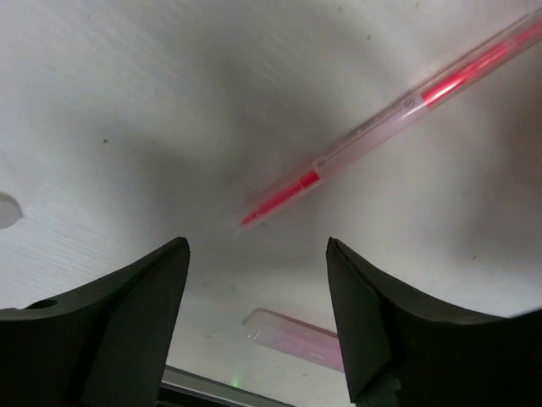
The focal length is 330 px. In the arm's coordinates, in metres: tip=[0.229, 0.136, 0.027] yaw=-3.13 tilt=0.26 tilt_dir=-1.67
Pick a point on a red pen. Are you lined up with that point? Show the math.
Red pen: at (523, 33)
Spot straight below the gripper: (257, 222)
Gap right in the image: about 0.094 m
Gap up in the image: about 0.084 m
Image right, in the arm's axes = (cos(yaw), sin(yaw)) = (cos(-3.13), sin(-3.13)) = (-1.000, -0.012)
Image up, in the arm's axes = (-sin(yaw), cos(yaw)) = (0.012, -1.000)
Move = gap right * image right + gap up * image up = 0.094 * (-1.000, -0.012) + 0.084 * (0.012, -1.000) = (-0.093, -0.085) m
Goal = tip + move = (0.229, 0.136) + (-0.093, -0.085) = (0.136, 0.051) m
Distance to move = sqrt((-0.093)^2 + (-0.085)^2) = 0.126 m
Lined up (within 0.02 m)? 0.126 >= 0.02, so no
